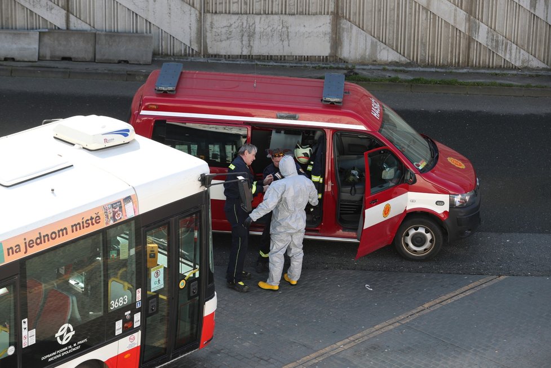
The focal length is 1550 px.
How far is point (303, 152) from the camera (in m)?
19.75
